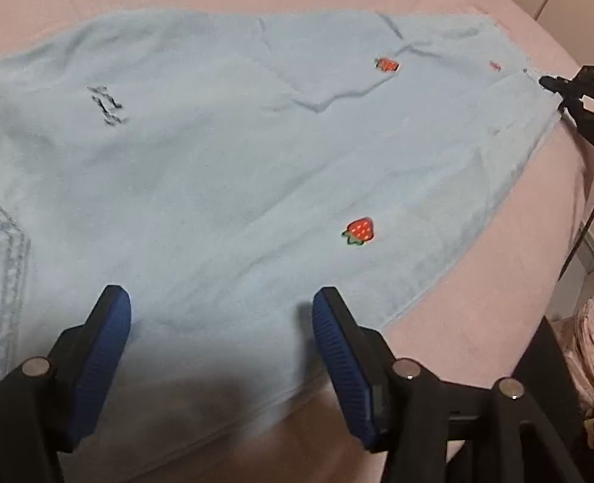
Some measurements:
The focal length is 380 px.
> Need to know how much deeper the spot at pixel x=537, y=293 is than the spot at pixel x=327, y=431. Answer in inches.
2.5
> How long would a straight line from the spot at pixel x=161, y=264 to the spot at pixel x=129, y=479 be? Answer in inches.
3.0
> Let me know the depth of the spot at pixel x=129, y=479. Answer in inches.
3.7
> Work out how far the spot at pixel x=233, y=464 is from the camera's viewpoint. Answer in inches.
4.3
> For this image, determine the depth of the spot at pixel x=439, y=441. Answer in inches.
2.4
